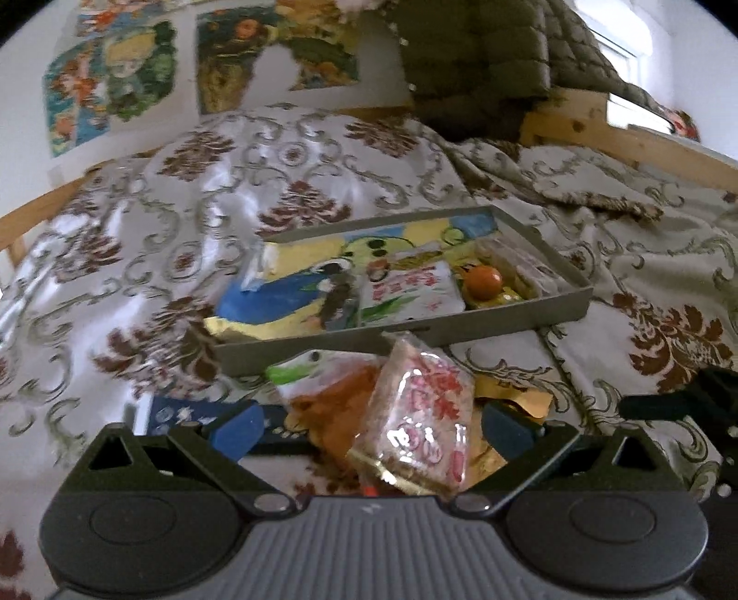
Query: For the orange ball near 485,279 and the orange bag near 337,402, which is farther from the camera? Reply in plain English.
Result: I think the orange ball.
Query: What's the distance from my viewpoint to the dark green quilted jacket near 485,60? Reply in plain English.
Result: About 602 mm.
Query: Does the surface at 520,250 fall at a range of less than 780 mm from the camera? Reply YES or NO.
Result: YES.
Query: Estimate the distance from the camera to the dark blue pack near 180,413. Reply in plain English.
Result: I'd say 202 mm.
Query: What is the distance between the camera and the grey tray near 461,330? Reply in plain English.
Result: I'd estimate 276 mm.
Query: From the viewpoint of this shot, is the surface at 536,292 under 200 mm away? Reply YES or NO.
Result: NO.
